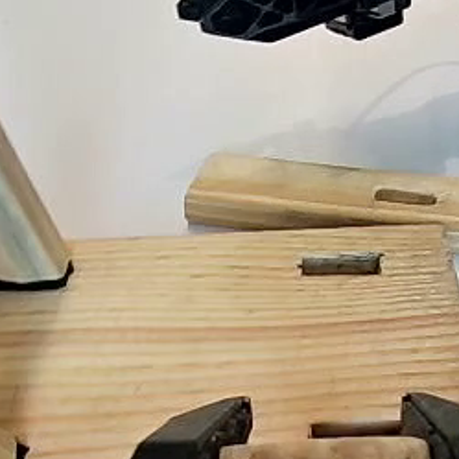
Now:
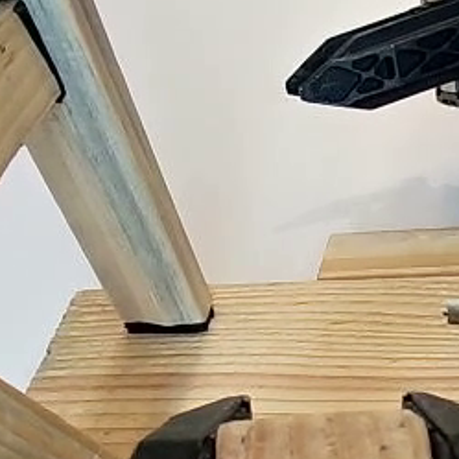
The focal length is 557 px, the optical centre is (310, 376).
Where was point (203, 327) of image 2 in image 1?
[61, 283]
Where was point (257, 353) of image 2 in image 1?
[118, 306]
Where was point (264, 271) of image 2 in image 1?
[138, 230]
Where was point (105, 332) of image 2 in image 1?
out of view
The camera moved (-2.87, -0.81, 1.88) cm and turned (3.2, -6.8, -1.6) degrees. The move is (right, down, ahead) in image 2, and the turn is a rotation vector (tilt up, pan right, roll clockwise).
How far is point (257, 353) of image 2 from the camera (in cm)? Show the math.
Same point in image 1: (118, 306)
Lens distortion: small
Corrected for the turn = (118, 306) rotated by (-3.2, 6.8, 1.6) degrees = (192, 335)
Disparity in x = 192 - 257 = -65 px
Pixels from centre = 192 - 310 = -118 px
Depth = (focal length * move right - pixels from centre * move ahead) / disparity = (557 * (-2.87) - (-118) * 1.88) / (-65) = (-1598.59 - (-221.84)) / (-65) = -1376.75 / (-65) = 21.2 cm
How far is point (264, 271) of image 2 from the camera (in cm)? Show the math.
Same point in image 1: (138, 230)
Lens distortion: small
Corrected for the turn = (138, 230) rotated by (-3.2, 6.8, 1.6) degrees = (213, 263)
Disparity in x = 213 - 264 = -51 px
Pixels from centre = 213 - 310 = -97 px
Depth = (focal length * move right - pixels from centre * move ahead) / disparity = (557 * (-2.87) - (-97) * 1.88) / (-51) = (-1598.59 - (-182.36)) / (-51) = -1416.23 / (-51) = 27.8 cm
